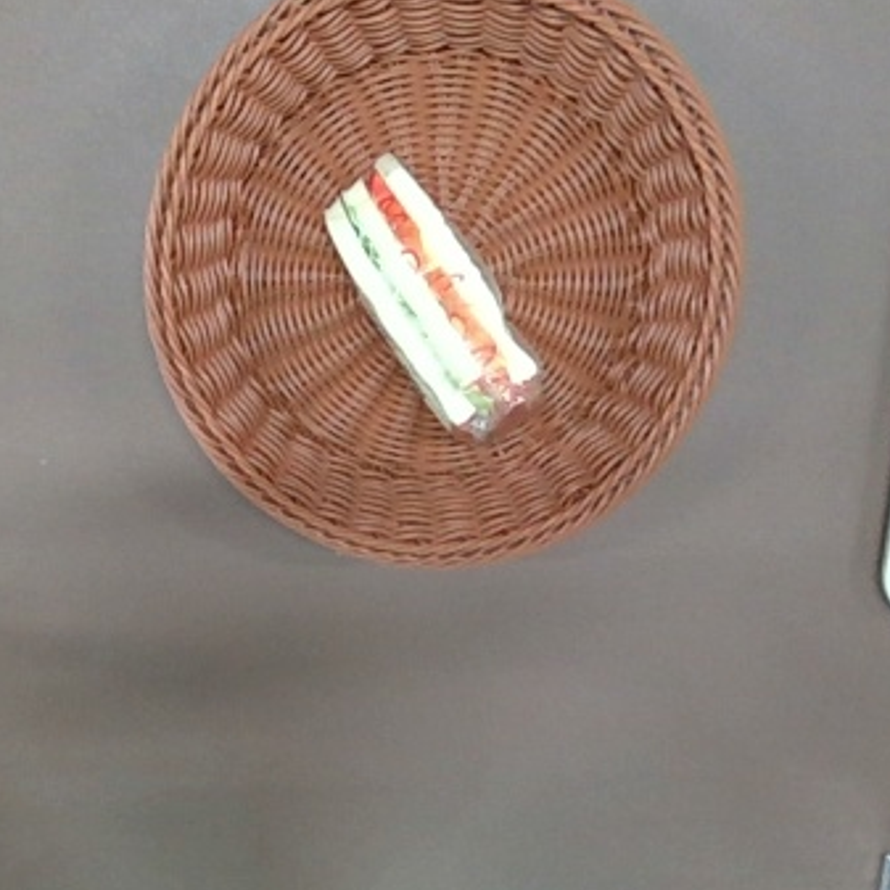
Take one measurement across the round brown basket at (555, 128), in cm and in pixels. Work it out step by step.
True size ~ 28.9 cm
Edge pixels: (146, 254), (738, 254)
Apparent size = 738 - 146 = 592 px
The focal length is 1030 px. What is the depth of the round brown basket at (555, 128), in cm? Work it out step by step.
Distance = focal length * true size / apparent size = 1030 * 28.9 / 592 = 50.3 cm
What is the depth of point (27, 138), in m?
0.535
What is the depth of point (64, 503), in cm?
59.9
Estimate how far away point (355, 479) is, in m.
0.572
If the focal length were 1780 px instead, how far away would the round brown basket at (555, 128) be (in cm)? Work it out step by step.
Distance = focal length * true size / apparent size = 1780 * 28.9 / 592 = 86.9 cm
